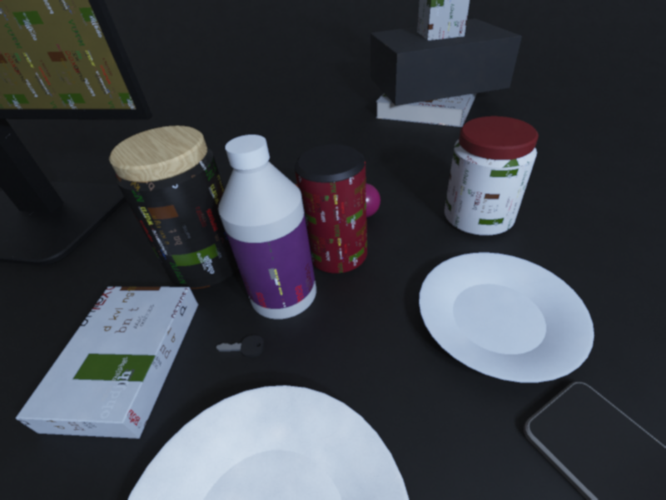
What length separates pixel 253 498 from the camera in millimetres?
243

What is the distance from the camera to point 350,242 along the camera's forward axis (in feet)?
1.198

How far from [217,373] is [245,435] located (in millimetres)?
68

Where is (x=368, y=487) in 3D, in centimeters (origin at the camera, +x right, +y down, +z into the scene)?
(2.3, 15.3, 23.5)

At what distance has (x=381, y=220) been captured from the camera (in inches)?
18.08

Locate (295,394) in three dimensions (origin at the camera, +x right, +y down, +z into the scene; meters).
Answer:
(-0.028, 0.109, 0.275)

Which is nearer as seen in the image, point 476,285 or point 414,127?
point 476,285

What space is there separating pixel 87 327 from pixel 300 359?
19.6 cm

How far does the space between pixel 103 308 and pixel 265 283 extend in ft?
0.530

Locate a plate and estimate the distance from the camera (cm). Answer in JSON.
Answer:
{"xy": [506, 317], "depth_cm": 33.3}

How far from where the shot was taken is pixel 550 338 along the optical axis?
0.311 meters

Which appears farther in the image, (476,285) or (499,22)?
(499,22)

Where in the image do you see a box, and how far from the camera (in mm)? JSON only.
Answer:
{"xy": [113, 364], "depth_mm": 299}

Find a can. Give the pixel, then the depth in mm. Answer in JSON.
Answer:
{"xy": [334, 206], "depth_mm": 332}

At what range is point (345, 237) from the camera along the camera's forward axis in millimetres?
359

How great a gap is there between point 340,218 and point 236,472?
217 mm

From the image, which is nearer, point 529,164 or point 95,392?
point 95,392

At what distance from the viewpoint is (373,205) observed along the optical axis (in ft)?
1.446

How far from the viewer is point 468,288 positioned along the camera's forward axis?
361mm

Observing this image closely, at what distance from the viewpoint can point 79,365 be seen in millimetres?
301
